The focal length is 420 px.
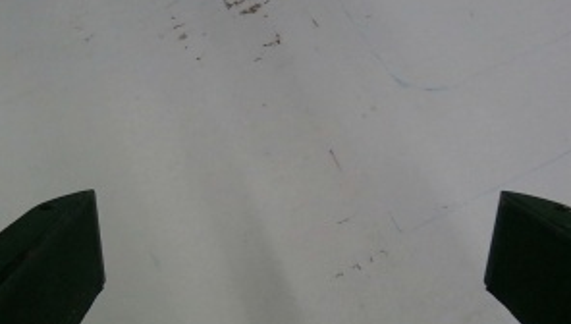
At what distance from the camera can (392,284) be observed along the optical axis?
0.782 ft

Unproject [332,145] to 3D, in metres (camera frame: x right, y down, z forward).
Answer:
(0.029, -0.010, 0.272)

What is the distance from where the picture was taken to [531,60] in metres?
0.305

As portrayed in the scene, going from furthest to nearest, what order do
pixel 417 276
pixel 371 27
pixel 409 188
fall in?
pixel 371 27 → pixel 409 188 → pixel 417 276

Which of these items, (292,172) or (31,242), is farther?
(292,172)

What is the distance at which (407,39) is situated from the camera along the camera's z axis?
30.8 centimetres

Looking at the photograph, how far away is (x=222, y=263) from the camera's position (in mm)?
238

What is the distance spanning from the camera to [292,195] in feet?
0.843

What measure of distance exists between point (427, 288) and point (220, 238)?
0.396ft

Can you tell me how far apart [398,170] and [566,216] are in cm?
18.4

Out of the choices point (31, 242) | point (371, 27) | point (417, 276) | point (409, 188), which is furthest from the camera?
point (371, 27)

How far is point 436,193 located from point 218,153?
0.137 m

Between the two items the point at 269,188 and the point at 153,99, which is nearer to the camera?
the point at 269,188

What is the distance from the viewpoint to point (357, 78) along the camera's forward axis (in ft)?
0.961

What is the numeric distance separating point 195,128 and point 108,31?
104 millimetres

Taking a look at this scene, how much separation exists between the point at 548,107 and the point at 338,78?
5.47 inches

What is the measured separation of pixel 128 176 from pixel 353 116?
15.0 centimetres

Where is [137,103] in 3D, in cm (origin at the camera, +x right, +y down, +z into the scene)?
(-10.0, -4.0, 27.8)

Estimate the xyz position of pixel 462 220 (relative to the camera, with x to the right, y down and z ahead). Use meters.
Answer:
(0.104, 0.035, 0.256)

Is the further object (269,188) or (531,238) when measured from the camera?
(269,188)

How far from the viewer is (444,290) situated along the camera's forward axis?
9.40 inches

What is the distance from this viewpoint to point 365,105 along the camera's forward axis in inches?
11.20

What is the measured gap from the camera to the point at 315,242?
9.68 inches
